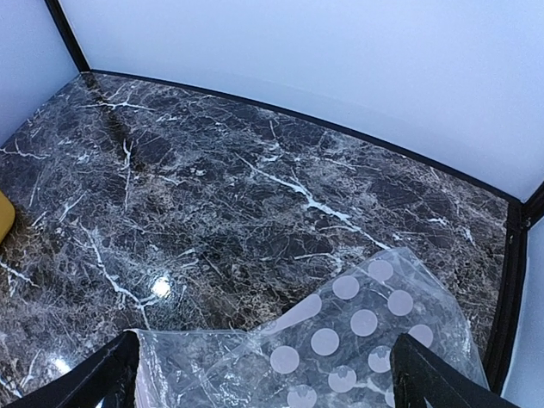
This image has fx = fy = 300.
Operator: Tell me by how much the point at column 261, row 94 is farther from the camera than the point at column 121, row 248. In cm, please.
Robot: 15.9 cm.
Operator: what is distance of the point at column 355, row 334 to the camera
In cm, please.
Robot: 25.0 cm.
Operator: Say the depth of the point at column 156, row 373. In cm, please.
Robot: 26.9 cm.
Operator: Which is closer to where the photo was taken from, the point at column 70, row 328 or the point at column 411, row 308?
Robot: The point at column 411, row 308.
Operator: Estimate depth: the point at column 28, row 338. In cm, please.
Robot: 28.8 cm.
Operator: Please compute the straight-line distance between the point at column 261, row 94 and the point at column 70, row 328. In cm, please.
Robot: 49.4 cm.
